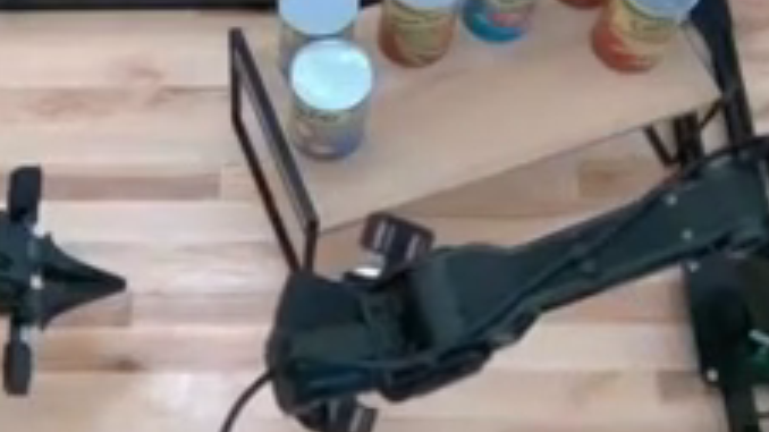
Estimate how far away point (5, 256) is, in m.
0.825
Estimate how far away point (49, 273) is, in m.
0.912
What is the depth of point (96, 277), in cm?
91.1
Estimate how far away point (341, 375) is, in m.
0.730
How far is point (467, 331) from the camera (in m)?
0.681
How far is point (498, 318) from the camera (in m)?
0.678
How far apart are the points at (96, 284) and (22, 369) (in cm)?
9.9
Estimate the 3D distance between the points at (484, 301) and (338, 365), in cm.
11.1
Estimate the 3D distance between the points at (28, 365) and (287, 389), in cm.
22.8
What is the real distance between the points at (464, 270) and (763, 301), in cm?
35.2
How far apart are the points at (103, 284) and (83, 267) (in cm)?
2.2
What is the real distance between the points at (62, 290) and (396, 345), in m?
0.305
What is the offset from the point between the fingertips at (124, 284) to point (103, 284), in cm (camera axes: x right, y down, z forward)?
-1.6, -0.2, -1.3
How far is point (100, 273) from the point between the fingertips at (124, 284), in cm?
2.4
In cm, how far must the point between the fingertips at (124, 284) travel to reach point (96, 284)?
2.6
